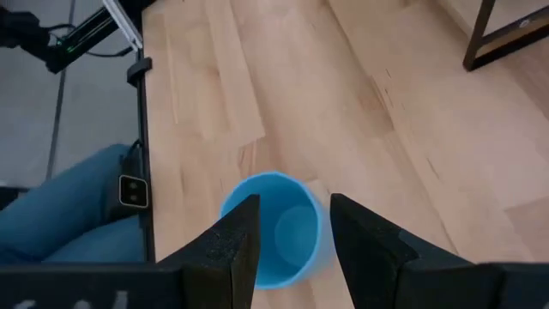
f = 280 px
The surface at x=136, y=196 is 2.7 cm above the table.
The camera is 29.0 cm above the table.
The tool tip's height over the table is 18.7 cm.
